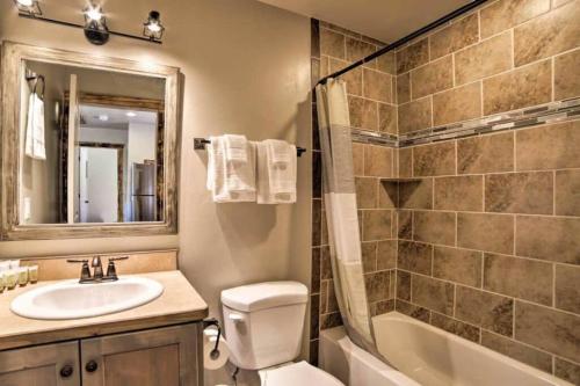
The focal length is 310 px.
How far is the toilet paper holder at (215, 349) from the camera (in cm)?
136.3
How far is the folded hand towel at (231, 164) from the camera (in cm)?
160.8
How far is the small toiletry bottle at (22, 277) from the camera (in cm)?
128.9
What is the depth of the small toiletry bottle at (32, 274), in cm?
133.0
